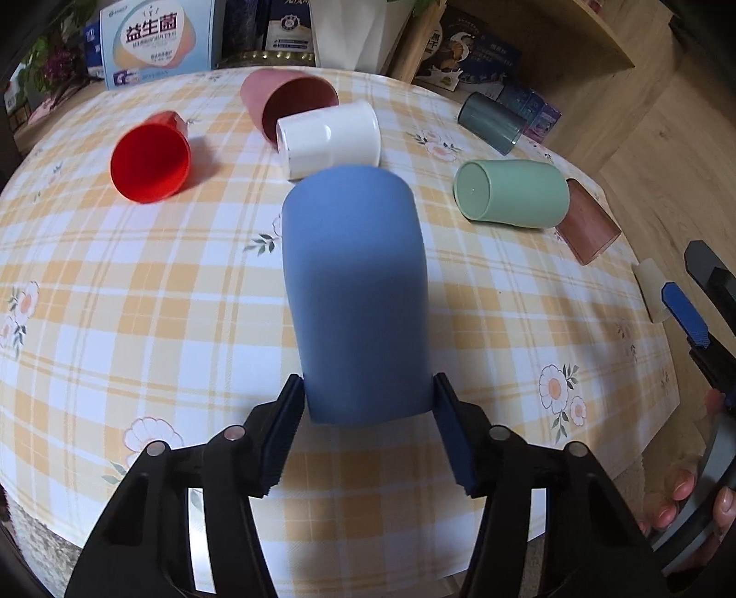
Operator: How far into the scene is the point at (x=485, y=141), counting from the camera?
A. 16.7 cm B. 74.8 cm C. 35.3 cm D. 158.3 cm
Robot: C.
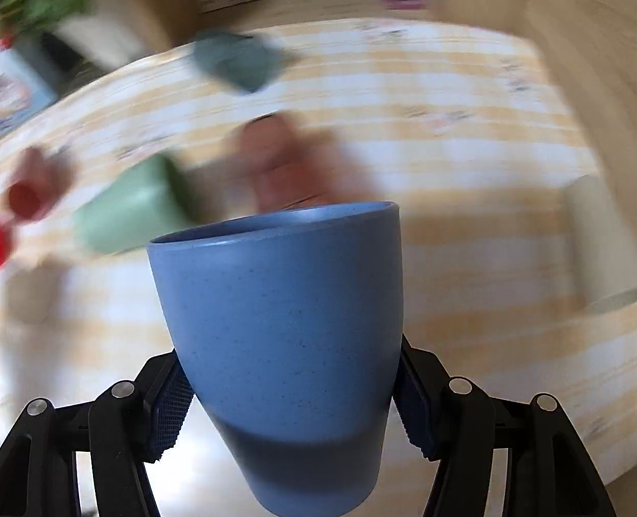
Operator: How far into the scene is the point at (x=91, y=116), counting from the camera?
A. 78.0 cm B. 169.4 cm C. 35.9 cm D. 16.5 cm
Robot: C.
